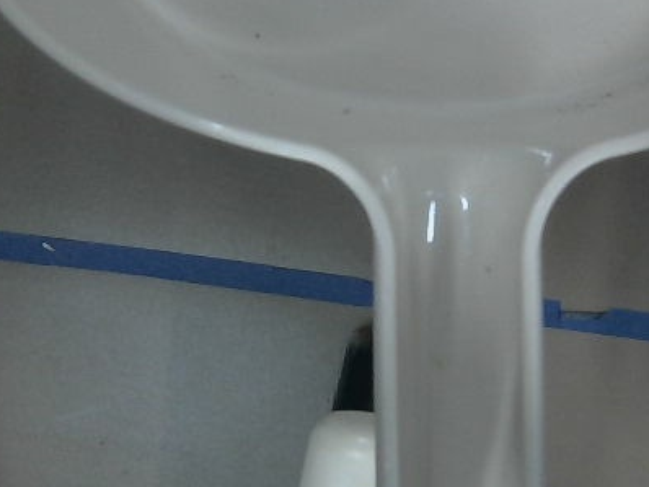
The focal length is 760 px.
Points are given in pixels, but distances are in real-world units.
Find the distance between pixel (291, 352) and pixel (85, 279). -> They're about 7.3 cm apart.
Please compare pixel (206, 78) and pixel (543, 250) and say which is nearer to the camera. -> That would be pixel (206, 78).
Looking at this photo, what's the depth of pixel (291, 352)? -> Maybe 25.9 cm.
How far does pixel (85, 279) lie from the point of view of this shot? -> 26.2 cm from the camera.
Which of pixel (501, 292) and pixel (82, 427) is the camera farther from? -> Looks like pixel (82, 427).
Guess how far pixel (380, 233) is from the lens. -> Roughly 14.1 cm.
